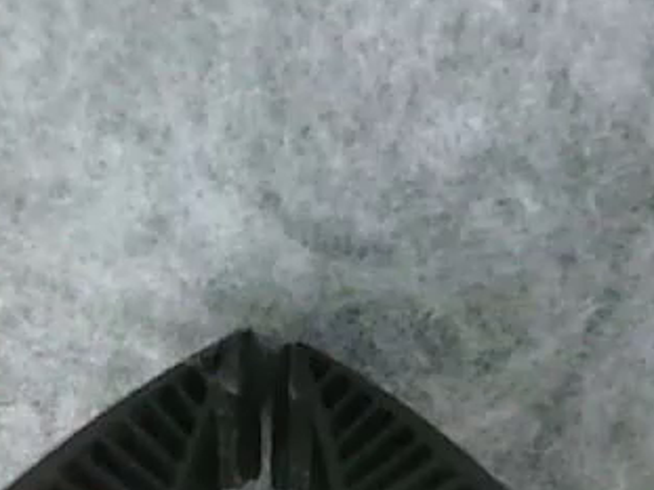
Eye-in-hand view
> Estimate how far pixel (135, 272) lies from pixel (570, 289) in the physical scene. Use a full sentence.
As the crow flies, pixel (570, 289) to pixel (135, 272) is 54 mm.
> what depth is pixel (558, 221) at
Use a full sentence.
Pixel (558, 221) is at a depth of 118 mm.
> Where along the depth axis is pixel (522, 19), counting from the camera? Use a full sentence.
From the viewpoint of this photo, pixel (522, 19) is 113 mm away.
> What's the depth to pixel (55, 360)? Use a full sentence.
Pixel (55, 360) has a depth from the camera of 118 mm.
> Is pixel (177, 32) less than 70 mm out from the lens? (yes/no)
No
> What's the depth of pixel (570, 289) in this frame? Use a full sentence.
Along the camera's viewing axis, pixel (570, 289) is 120 mm out.
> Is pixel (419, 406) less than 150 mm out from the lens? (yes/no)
Yes
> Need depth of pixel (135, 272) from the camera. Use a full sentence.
Looking through the camera, pixel (135, 272) is about 116 mm away.
